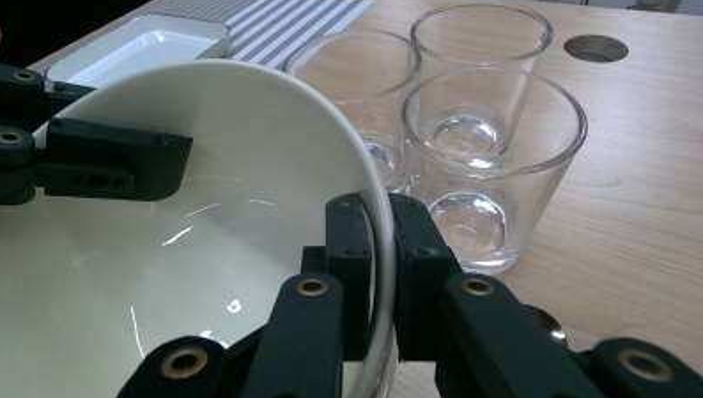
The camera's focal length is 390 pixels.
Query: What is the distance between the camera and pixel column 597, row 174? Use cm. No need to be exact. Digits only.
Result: 25
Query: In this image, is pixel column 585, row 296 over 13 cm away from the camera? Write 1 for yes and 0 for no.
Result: 1
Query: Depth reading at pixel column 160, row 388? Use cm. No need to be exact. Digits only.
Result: 5
